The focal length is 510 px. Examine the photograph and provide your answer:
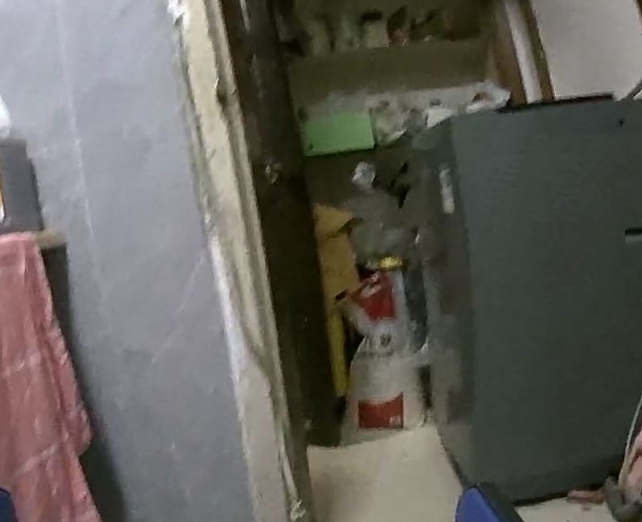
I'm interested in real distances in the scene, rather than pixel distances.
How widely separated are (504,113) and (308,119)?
0.936 meters

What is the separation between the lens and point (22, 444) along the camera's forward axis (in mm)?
465

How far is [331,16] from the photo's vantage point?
182.5 centimetres

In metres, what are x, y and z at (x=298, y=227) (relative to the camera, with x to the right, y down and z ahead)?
(-0.062, -0.094, 1.419)

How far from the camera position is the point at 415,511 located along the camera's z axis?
3.593 feet

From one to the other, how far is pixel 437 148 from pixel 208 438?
30.24 inches

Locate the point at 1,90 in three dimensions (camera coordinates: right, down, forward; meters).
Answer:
(-0.449, -0.273, 0.618)

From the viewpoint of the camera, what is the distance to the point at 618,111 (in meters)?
0.924

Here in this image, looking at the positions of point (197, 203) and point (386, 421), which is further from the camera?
point (386, 421)

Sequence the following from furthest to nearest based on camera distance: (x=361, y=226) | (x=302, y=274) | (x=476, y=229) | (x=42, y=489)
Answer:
(x=361, y=226) → (x=302, y=274) → (x=476, y=229) → (x=42, y=489)

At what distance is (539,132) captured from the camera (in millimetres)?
927

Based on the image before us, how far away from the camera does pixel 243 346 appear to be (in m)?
0.648

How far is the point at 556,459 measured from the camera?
3.281ft

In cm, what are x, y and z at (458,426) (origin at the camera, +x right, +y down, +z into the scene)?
(34.3, 38.2, 115.9)

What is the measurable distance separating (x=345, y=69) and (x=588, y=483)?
1.562 metres

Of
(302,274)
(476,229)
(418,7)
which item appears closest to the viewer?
(476,229)

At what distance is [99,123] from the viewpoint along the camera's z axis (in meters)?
0.616

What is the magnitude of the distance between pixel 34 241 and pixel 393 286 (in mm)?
1158

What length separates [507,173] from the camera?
937mm

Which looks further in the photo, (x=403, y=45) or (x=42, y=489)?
(x=403, y=45)

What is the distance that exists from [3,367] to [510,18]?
6.196ft

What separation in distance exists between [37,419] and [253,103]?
52.3cm

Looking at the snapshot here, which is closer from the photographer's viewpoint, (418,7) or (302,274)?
(302,274)
